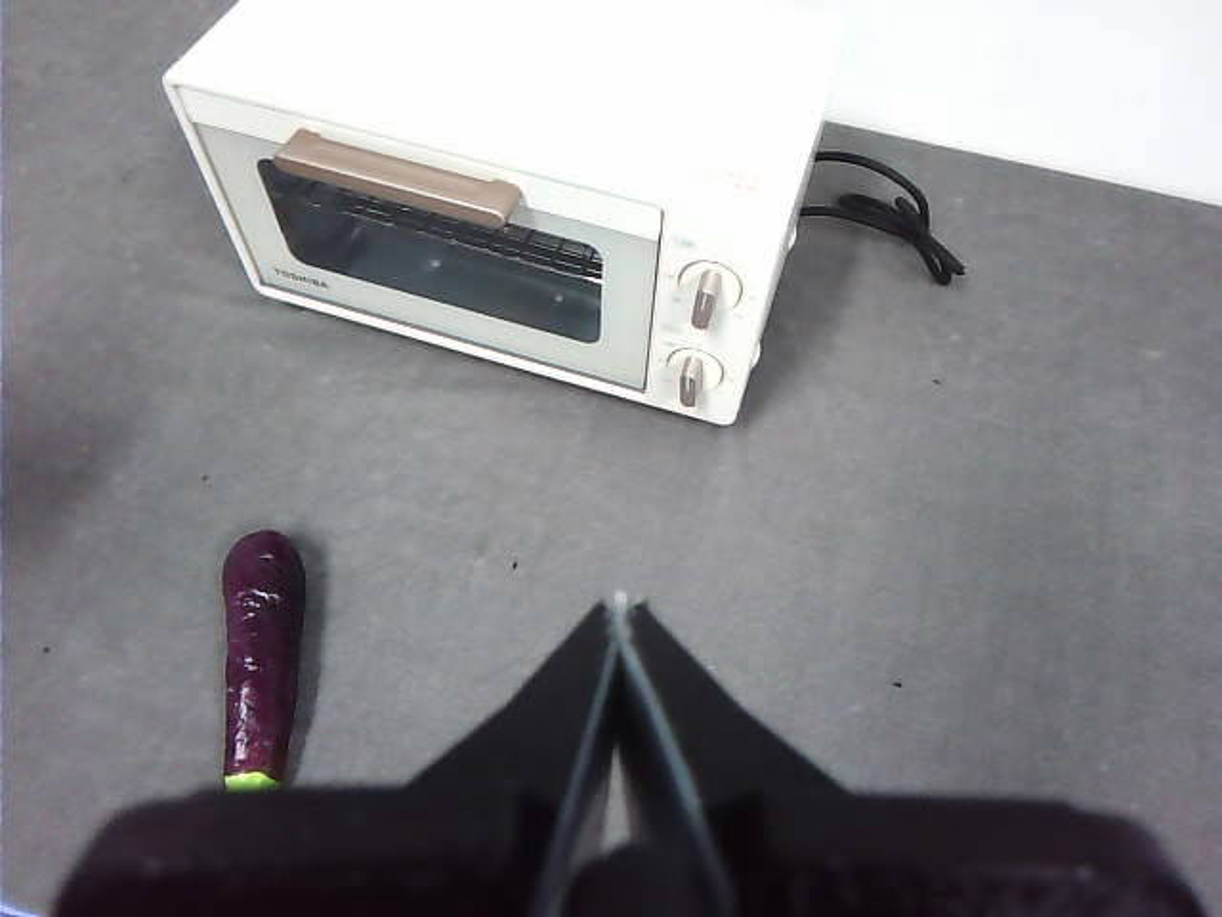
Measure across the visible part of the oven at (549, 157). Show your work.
Actual size ≈ 35.6 cm
Opposite edges: (182, 58), (792, 223)
Apparent size = sqrt((792 - 182)^2 + (223 - 58)^2) = 632 px
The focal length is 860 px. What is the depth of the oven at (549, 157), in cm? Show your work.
Distance from the camera = focal length * actual size / apparent size = 860 * 35.6 / 632 = 48.4 cm
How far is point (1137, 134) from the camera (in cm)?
75.9
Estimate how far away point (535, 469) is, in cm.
59.6
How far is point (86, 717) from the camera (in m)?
0.487
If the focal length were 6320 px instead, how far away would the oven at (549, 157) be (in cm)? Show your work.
Distance from the camera = focal length * actual size / apparent size = 6320 * 35.6 / 632 = 356.0 cm
